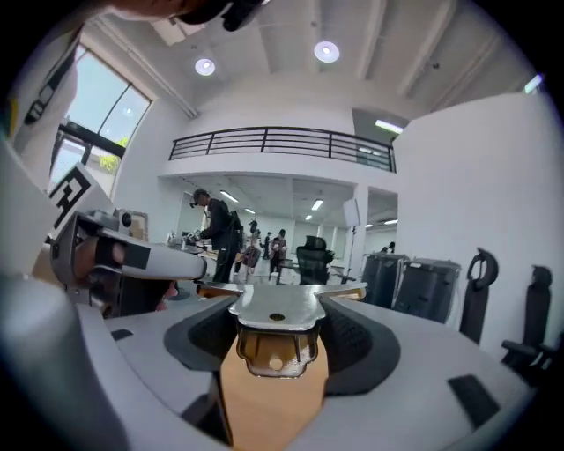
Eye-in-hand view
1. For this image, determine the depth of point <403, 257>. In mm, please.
about 1541mm
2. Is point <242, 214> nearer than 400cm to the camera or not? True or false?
false
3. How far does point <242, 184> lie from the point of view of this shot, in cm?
about 391.6cm
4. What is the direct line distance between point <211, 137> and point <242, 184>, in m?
about 1.603m
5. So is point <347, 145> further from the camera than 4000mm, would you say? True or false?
false
